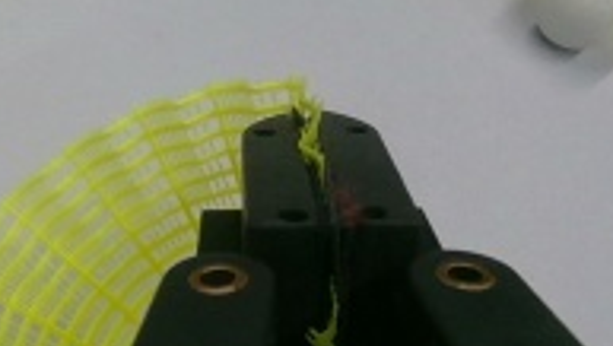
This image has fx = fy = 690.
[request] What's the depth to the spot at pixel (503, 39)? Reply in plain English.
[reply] The spot at pixel (503, 39) appears at a camera distance of 23.5 cm.
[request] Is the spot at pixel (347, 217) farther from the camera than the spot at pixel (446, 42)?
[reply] no
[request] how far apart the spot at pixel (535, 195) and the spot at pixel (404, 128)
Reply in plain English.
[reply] The estimated distance from the spot at pixel (404, 128) to the spot at pixel (535, 195) is 4.1 cm.
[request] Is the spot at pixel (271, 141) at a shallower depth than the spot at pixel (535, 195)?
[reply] yes
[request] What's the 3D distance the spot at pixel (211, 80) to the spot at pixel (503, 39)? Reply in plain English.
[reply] Going straight from the spot at pixel (211, 80) to the spot at pixel (503, 39) covers 10.1 cm.
